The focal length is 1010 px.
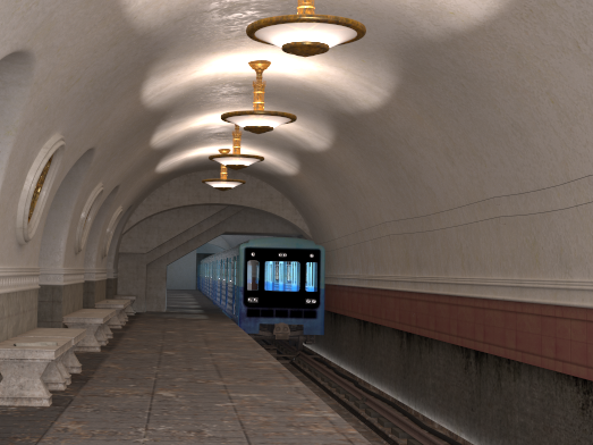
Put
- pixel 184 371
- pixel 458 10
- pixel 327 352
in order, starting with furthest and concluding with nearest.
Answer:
pixel 327 352 → pixel 184 371 → pixel 458 10

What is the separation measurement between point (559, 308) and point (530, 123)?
6.36 ft

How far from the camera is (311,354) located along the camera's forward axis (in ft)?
90.7

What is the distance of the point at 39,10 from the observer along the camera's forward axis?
22.5ft

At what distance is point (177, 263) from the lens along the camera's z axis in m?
65.0

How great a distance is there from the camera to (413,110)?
1291cm

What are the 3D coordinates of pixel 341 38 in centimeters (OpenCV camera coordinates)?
(37, -153, 840)

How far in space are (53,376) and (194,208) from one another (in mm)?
18411

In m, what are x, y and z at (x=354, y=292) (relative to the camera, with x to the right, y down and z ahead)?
(1.24, 1.52, 22.30)

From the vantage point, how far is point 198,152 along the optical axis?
22976 mm

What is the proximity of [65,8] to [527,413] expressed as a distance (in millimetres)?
7235

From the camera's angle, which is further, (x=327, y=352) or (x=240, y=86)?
(x=327, y=352)

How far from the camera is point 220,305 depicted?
115ft

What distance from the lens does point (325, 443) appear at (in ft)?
24.5

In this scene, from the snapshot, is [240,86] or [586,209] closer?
[586,209]

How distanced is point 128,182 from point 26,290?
9.67 meters

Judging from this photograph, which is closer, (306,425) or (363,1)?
(306,425)

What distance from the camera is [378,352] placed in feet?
66.1

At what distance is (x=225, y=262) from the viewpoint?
32.9m

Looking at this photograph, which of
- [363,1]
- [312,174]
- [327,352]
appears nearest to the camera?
[363,1]

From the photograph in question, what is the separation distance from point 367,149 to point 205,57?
4592 millimetres

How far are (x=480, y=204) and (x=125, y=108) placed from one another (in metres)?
4.67

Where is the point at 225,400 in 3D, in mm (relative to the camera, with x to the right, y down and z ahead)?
(-692, 1706, 9718)
